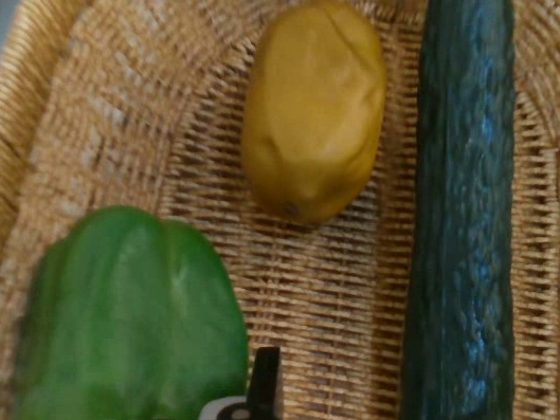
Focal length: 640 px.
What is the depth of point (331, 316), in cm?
26.6
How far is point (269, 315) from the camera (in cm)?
26.5
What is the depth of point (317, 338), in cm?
26.2
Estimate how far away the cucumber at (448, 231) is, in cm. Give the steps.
Actual size ≈ 3.4 cm
Edges: (415, 230), (510, 233)
Size in pixels = √((510 − 415)² + (233 − 230)²) = 95 px
Depth = focal length × actual size / size in pixels = 640 × 3.4 / 95 = 22.9 cm
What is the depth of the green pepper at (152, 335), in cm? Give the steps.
Actual size ≈ 7.2 cm
Edges: (18, 335), (247, 335)
Size in pixels = 247 − 18 = 229 px
Depth = focal length × actual size / size in pixels = 640 × 7.2 / 229 = 20.1 cm
